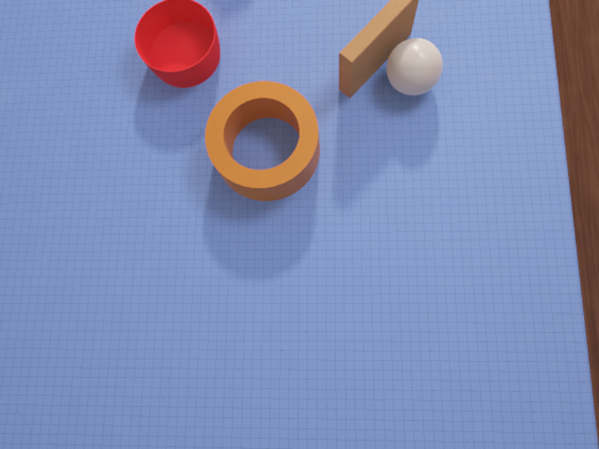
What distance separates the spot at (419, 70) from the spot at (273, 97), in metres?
0.147 metres.
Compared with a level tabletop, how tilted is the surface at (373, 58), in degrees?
90°.
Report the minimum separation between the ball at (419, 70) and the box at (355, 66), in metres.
0.007 metres.
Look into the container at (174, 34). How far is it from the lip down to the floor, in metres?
0.037 metres.
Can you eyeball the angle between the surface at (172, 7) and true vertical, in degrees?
3°.
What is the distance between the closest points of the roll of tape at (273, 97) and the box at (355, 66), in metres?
0.047 metres.
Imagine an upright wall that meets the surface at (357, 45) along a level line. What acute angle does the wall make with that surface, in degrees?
90°.
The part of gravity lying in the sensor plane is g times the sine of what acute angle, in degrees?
13°.
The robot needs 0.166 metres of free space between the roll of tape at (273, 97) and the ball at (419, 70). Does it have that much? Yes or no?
No.
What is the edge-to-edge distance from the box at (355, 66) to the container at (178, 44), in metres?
0.135 metres.
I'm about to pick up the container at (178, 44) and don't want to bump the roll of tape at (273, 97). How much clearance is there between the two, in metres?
0.050 metres.
